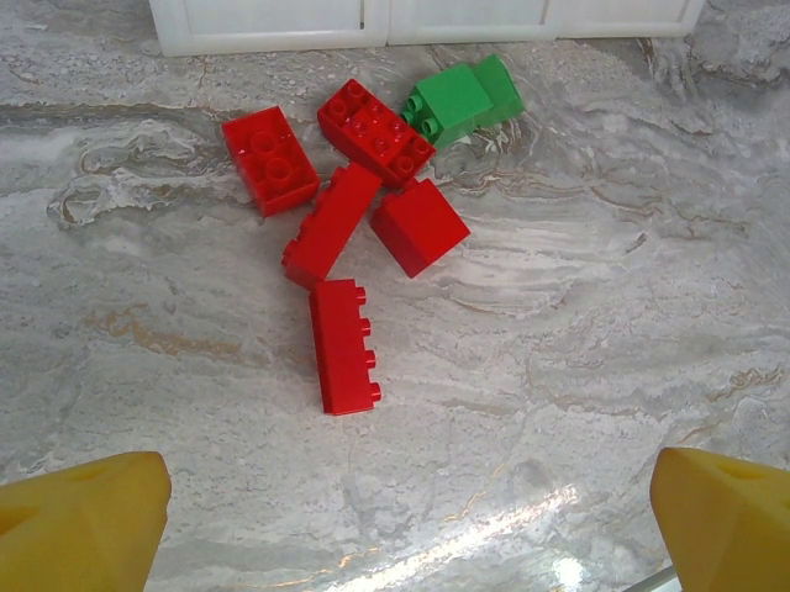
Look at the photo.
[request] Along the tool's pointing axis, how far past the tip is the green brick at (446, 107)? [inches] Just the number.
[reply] 8.9
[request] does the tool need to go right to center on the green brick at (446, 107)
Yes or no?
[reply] Yes.
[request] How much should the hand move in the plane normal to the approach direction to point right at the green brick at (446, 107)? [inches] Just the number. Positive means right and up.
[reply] [0.9, 2.0]
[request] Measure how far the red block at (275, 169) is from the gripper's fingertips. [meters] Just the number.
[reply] 0.195
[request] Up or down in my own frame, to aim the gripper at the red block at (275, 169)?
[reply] up
